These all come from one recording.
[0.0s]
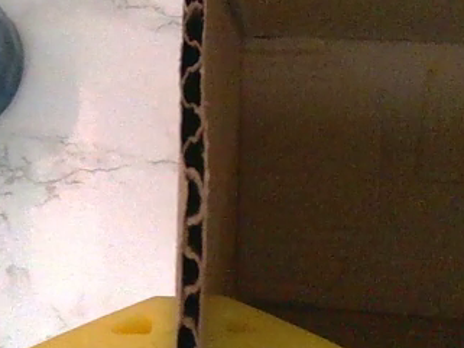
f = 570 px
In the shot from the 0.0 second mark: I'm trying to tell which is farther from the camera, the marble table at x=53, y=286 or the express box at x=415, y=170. the marble table
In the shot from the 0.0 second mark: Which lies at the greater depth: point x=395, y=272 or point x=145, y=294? point x=145, y=294
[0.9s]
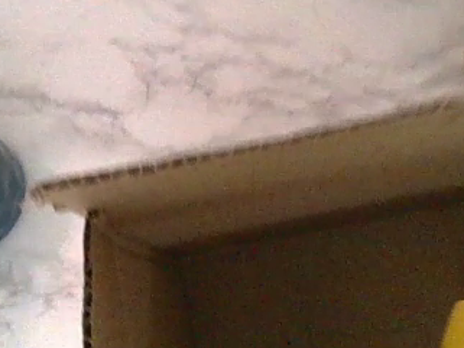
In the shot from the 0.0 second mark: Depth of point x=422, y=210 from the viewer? about 22.4 cm
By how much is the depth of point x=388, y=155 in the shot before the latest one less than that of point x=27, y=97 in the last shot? 15.6 cm
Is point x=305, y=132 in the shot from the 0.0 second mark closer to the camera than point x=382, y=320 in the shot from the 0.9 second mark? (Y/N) Y
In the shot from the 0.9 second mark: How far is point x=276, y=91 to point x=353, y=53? about 5.7 cm
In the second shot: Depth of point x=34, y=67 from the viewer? about 38.2 cm
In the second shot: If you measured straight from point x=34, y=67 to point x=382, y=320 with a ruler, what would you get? about 27.8 cm
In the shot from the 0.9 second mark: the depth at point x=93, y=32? about 38.7 cm
